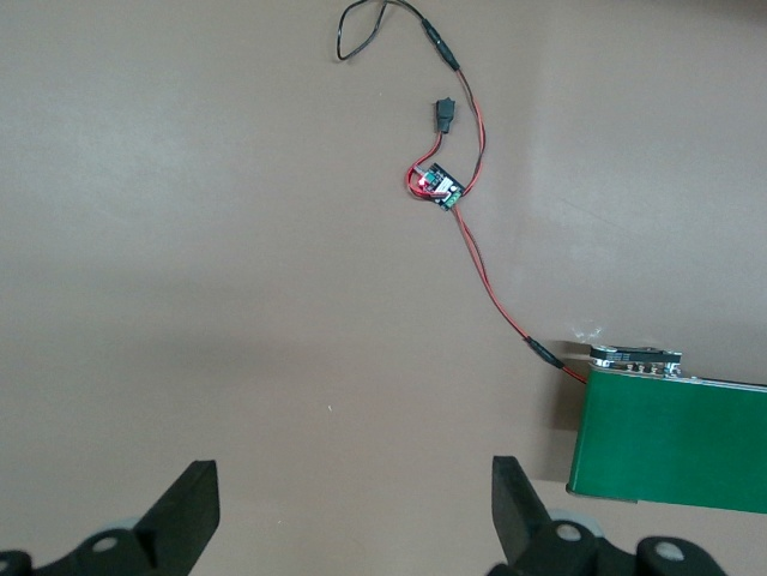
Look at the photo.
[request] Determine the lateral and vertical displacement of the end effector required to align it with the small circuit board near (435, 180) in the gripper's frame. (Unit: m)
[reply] 0.067 m right, 0.161 m up.
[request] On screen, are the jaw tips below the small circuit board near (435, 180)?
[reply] Yes.
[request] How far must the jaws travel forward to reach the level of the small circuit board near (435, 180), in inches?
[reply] 15.8 in.
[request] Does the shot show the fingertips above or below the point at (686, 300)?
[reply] Below.
